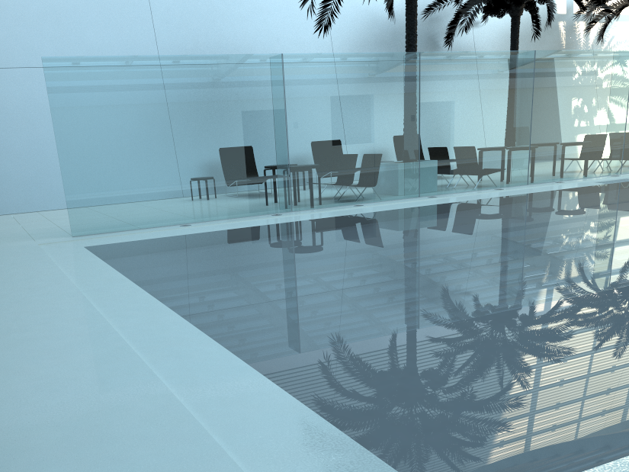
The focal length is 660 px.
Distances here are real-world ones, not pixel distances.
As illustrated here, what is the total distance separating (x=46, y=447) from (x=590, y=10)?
23261 mm

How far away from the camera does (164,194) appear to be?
37.7 ft

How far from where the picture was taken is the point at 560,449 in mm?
2798

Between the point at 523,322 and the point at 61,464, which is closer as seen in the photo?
the point at 61,464

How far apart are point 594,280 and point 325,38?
50.6 ft

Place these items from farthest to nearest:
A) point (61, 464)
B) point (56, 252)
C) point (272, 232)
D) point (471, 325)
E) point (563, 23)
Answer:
point (563, 23) > point (272, 232) > point (56, 252) > point (471, 325) > point (61, 464)

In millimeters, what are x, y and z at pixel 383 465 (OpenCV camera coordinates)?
(300, 964, 2714)

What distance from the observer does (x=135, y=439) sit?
9.82ft

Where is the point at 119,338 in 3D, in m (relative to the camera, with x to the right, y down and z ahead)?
(-1.42, 0.73, 4.74)

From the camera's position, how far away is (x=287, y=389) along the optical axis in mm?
3682

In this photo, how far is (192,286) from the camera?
21.9 ft

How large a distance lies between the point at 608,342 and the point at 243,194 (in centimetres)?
861

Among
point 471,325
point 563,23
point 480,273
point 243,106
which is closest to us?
point 471,325

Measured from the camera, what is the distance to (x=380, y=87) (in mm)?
13194

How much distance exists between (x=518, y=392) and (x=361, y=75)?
33.4ft

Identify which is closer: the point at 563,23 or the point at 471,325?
the point at 471,325

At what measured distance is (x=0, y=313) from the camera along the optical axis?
5.74 metres

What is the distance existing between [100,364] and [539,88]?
12.9 meters

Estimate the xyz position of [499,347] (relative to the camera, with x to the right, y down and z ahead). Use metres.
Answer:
(1.19, 0.71, 4.24)

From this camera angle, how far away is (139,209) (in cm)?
1130

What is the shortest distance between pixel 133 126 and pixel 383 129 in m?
4.71

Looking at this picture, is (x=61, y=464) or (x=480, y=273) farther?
(x=480, y=273)

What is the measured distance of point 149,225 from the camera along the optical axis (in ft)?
37.4
